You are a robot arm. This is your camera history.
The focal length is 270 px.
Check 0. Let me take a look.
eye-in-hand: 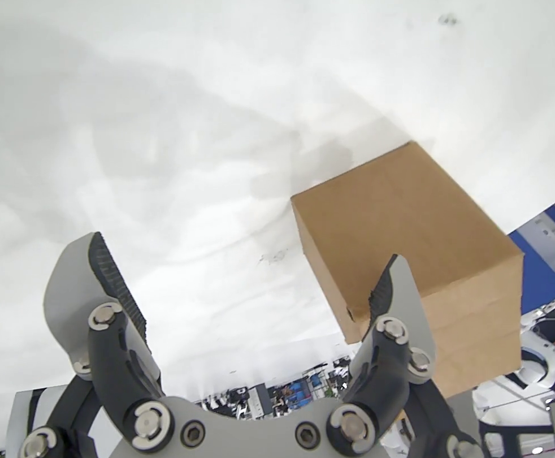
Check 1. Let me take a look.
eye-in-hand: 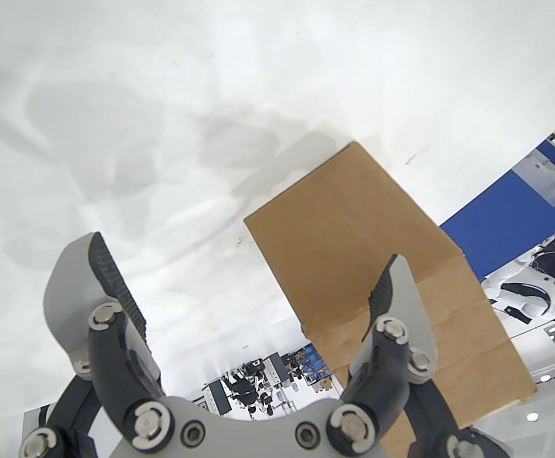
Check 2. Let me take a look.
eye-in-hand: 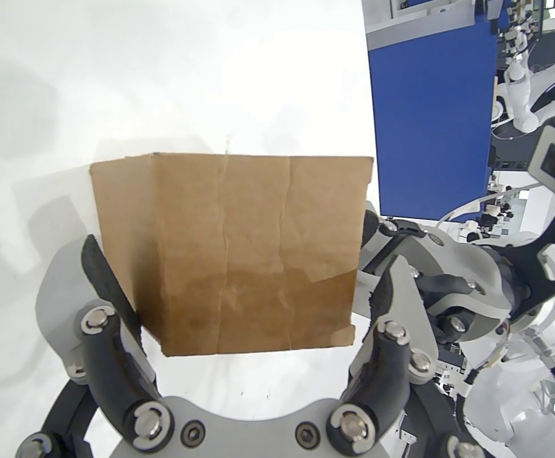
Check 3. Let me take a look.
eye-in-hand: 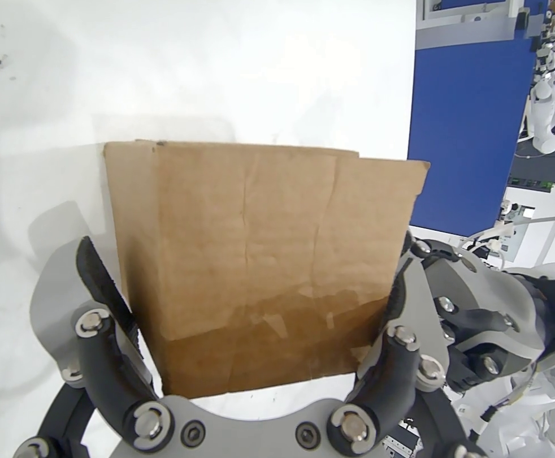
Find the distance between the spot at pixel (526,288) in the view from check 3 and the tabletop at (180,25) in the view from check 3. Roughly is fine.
250 millimetres

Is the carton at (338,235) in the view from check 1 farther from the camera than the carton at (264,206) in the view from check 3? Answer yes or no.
Yes

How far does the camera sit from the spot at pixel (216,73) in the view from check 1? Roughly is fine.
91 millimetres

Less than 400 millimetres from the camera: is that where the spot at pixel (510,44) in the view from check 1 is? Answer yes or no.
Yes

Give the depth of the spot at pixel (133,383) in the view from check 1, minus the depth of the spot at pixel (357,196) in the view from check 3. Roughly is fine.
-27 millimetres

